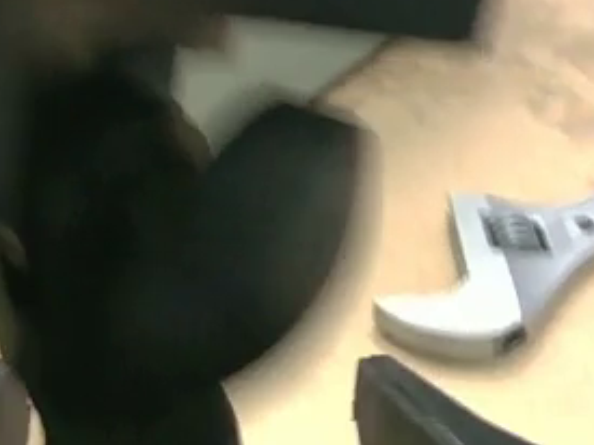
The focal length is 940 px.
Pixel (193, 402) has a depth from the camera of 10.9 centimetres.
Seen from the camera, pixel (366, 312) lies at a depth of 32.4 centimetres.
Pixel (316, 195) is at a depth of 9.9 centimetres.
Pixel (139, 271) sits 9.7 centimetres from the camera.
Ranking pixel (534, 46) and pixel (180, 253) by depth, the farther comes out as pixel (534, 46).
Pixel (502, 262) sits 32.1 centimetres from the camera.
